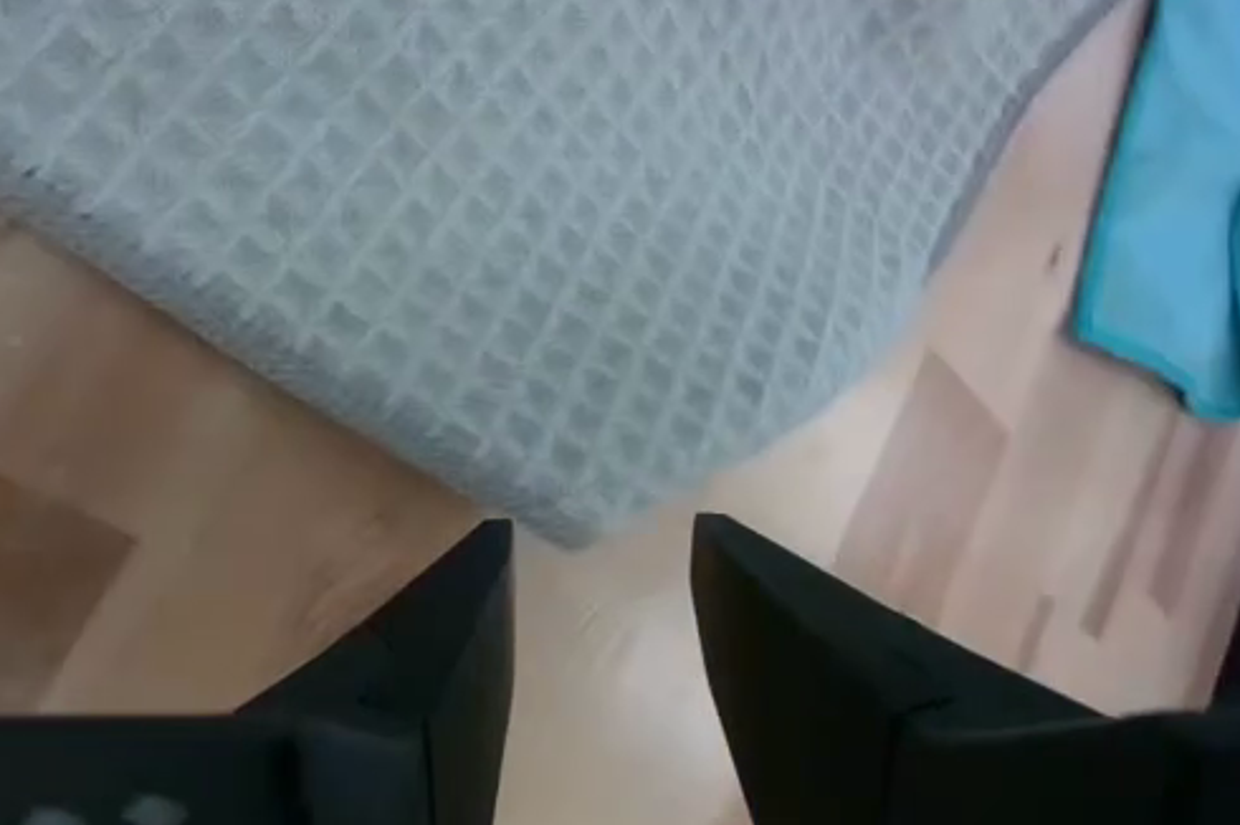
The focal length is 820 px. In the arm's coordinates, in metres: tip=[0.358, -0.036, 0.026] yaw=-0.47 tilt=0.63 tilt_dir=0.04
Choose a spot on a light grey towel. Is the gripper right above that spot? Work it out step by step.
Light grey towel: at (542, 188)
Where the gripper would land: (491, 519)
Error right in the image ≈ 0.009 m
Error up in the image ≈ 0.054 m
Image right, in the arm's axes = (cos(yaw), sin(yaw)) = (cos(-0.47), sin(-0.47)) = (0.892, -0.453)
Image up, in the arm's axes = (-sin(yaw), cos(yaw)) = (0.453, 0.892)
Move = error right · image right + error up · image up = 0.009 · (0.892, -0.453) + 0.054 · (0.453, 0.892) = (0.032, 0.044) m
Target = tip + move = (0.358, -0.036) + (0.032, 0.044) = (0.390, 0.008) m
Length of the move = √(0.032² + 0.044²) = 0.054 m
Lined up (within 0.02 m)? 0.054 ≥ 0.02, so no
